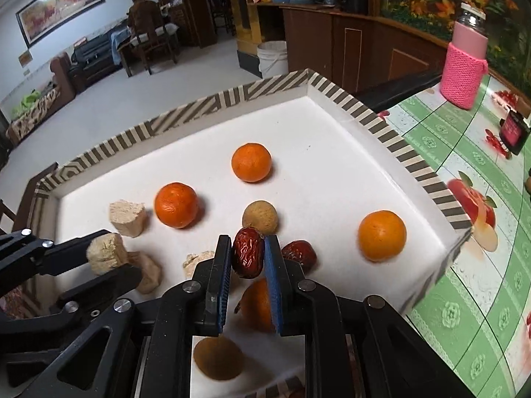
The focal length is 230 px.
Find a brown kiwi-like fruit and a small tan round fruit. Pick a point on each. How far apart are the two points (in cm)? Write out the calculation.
Brown kiwi-like fruit: pixel (218, 357), depth ≈ 9.0 cm
Small tan round fruit: pixel (260, 215), depth ≈ 14.1 cm
Gap in the image plane ≈ 7.2 cm
Depth gap = 14.1 − 9.0 = 5.1 cm
Straight-line distance = √(gap in the image plane² + depth gap²) = √(7.2² + 5.1²) = 8.8 cm
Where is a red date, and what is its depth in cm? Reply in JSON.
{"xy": [248, 243], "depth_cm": 11.4}
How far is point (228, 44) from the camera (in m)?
2.915
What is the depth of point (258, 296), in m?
0.105
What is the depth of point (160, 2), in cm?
304.0
